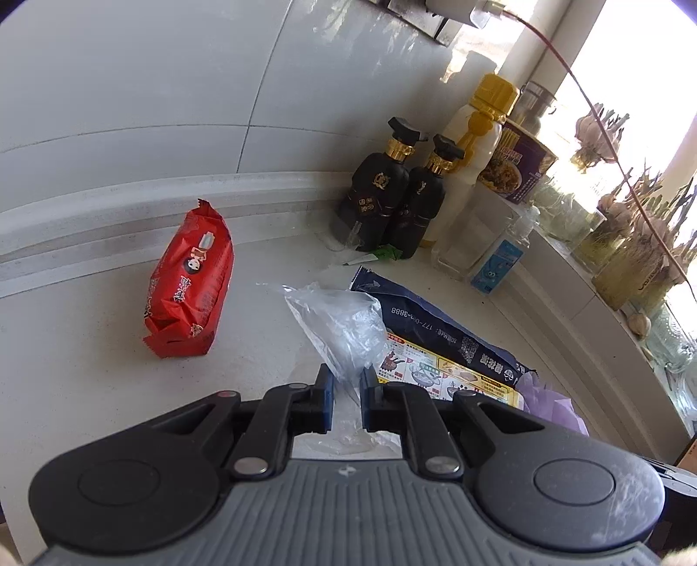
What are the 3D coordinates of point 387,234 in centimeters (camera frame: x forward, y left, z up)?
(38.4, -5.4, 7.3)

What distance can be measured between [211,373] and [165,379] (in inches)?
1.33

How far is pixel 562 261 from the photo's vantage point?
356 millimetres

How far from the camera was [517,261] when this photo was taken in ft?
1.214

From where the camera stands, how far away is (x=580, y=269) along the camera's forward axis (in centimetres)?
35.5

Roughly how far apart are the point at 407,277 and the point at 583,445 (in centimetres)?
32.5

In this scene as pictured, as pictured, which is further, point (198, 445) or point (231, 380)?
point (231, 380)

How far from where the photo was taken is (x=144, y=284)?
0.749 ft

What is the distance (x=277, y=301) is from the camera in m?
0.275

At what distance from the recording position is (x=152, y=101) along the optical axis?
0.565ft

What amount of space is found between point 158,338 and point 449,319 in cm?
22.8

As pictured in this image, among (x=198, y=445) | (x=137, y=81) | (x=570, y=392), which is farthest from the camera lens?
(x=570, y=392)

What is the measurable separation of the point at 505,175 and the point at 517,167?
22mm

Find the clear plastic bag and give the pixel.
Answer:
(344,325)

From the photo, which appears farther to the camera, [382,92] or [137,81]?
[382,92]

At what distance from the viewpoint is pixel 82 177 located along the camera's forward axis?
0.174 metres

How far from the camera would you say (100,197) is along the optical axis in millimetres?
192

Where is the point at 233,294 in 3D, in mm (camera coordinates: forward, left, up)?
(261, 92, 0)
